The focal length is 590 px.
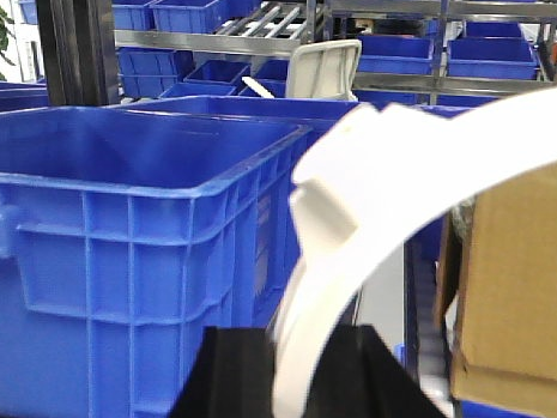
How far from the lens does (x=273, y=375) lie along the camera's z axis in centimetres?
9.8

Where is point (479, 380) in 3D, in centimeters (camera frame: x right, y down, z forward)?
(14.8, 12.6, 43.6)

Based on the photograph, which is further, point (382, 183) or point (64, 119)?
point (64, 119)

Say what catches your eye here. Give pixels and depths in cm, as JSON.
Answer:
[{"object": "coupling", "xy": [340, 185], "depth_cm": 9.8}, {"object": "white PVC pipe", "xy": [527, 133], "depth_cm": 9.1}, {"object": "cardboard box", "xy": [552, 286], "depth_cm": 39.7}, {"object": "open blue bin", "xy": [84, 240], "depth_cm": 35.0}]

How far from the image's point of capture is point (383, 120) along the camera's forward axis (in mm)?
105

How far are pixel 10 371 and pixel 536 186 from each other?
36.4 centimetres

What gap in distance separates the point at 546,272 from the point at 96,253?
29.1cm

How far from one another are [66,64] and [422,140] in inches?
32.01

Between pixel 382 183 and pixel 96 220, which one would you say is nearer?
pixel 382 183

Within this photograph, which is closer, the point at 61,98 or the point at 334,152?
the point at 334,152

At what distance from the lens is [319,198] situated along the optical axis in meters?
0.102

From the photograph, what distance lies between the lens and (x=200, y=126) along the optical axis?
0.725m

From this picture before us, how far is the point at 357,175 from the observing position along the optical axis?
0.097 m

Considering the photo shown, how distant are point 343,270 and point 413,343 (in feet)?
1.622

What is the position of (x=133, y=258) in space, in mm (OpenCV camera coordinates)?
(-85, 29, 347)

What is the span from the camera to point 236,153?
723mm

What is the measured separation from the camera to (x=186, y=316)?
36.5 cm

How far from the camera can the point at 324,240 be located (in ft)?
0.333
